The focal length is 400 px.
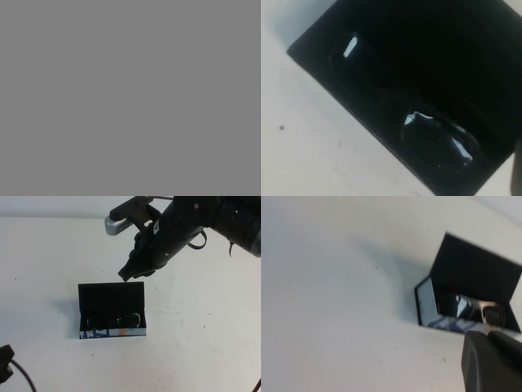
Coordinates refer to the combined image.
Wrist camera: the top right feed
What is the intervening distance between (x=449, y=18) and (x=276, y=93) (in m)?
0.15

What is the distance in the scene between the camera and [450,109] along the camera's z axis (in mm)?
283

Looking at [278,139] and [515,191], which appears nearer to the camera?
[515,191]

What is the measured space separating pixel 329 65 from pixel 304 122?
60mm

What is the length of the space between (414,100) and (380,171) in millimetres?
69

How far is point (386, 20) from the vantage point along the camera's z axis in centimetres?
28.8

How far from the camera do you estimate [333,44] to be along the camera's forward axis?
11.49 inches

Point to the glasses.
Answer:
(407,117)

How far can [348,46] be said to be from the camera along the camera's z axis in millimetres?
291

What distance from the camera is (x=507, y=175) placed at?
310 mm

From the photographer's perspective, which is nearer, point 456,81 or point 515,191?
point 515,191

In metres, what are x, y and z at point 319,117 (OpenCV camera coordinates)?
(-0.057, 0.015, 0.323)

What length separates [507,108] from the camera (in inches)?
10.94

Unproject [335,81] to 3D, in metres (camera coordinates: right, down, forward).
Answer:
(-0.040, -0.011, 0.289)

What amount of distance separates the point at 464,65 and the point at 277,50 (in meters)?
0.15

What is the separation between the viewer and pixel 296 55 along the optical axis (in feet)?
0.96

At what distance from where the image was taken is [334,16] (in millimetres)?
295
